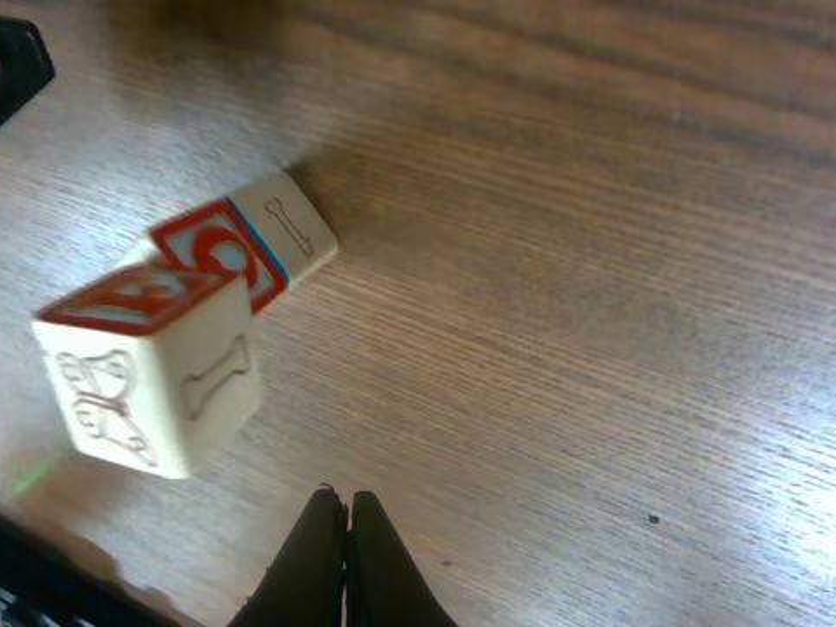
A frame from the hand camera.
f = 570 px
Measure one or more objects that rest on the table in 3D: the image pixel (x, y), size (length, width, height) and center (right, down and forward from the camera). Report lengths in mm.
- white and red box: [267, 230]; [30, 11, 56]; [-42, -20, 147] mm

